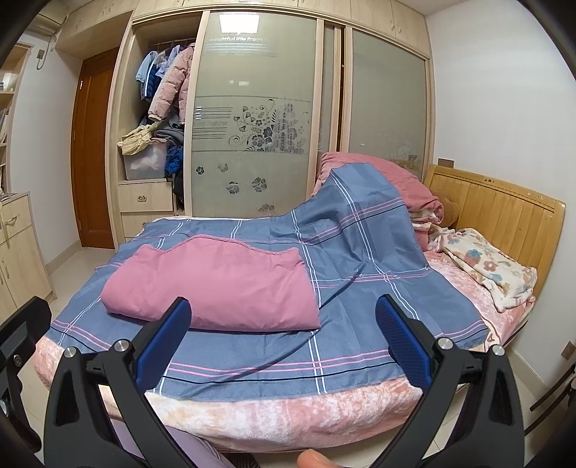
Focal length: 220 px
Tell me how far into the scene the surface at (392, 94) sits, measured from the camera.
I'd say 124.6 centimeters.

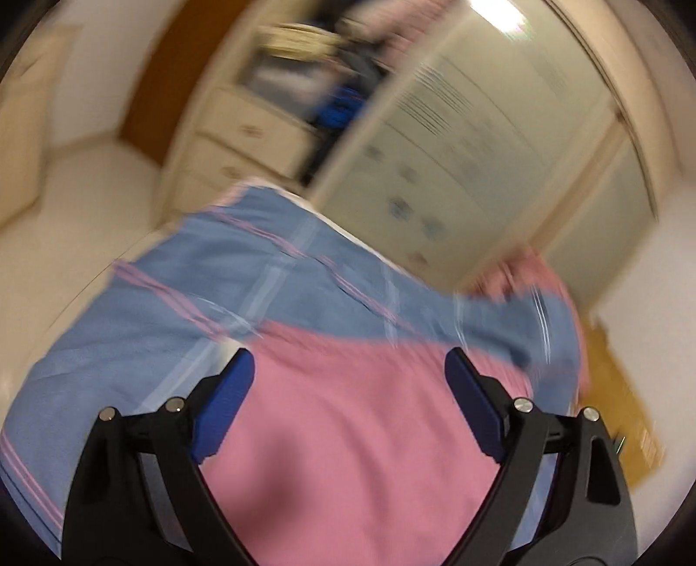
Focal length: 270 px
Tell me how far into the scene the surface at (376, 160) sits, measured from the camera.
I'd say 88.1 centimeters.

